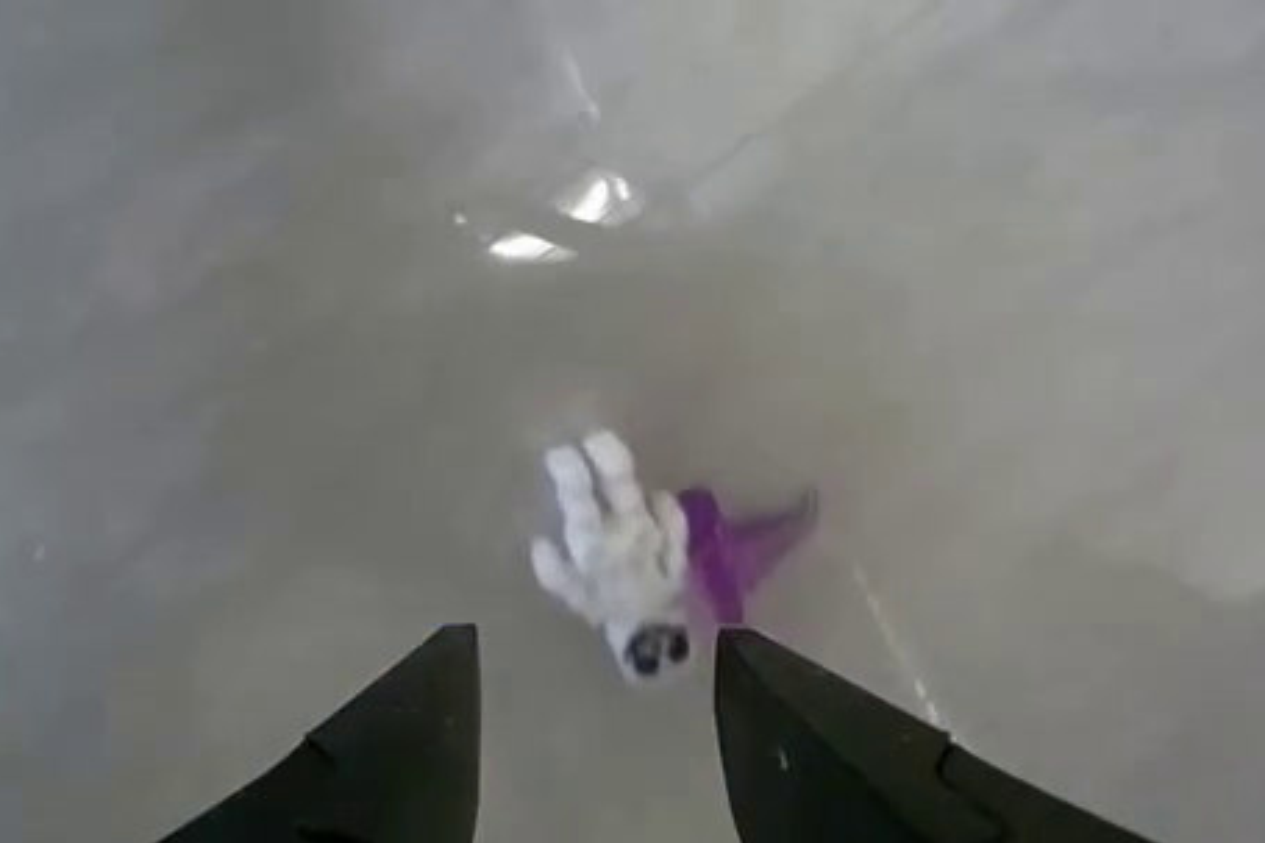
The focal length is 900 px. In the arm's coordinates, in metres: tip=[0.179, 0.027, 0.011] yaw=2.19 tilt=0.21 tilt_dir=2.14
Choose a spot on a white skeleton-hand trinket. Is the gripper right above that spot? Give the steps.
White skeleton-hand trinket: pixel (615, 557)
Spot straight below the gripper: (576, 621)
Error right in the picture ≈ 0.005 m
Error up in the picture ≈ 0.010 m
Picture right, in the arm's axes = (cos(yaw), sin(yaw)) = (cos(2.19), sin(2.19)) = (-0.580, 0.814)
Picture up, in the arm's axes = (-sin(yaw), cos(yaw)) = (-0.814, -0.580)
Move = error right · picture right + error up · picture up = 0.005 · (-0.580, 0.814) + 0.010 · (-0.814, -0.580) = (-0.011, -0.002) m
New position = tip + move = (0.179, 0.027) + (-0.011, -0.002) = (0.168, 0.025) m
Length of the move = √((-0.011)² + (-0.002)²) = 0.011 m
Lined up (within 0.02 m)? 0.011 < 0.02, so yes
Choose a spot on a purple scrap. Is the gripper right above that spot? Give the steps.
Purple scrap: pixel (738, 546)
Spot straight below the gripper: (576, 621)
Error right in the picture ≈ 0.025 m
Error up in the picture ≈ 0.006 m
Picture right, in the arm's axes = (cos(yaw), sin(yaw)) = (cos(2.19), sin(2.19)) = (-0.580, 0.814)
Picture up, in the arm's axes = (-sin(yaw), cos(yaw)) = (-0.814, -0.580)
Move = error right · picture right + error up · picture up = 0.025 · (-0.580, 0.814) + 0.006 · (-0.814, -0.580) = (-0.019, 0.017) m
New position = tip + move = (0.179, 0.027) + (-0.019, 0.017) = (0.160, 0.044) m
Length of the move = √((-0.019)² + 0.017²) = 0.025 m
Lined up (within 0.02 m)? 0.025 ≥ 0.02, so no
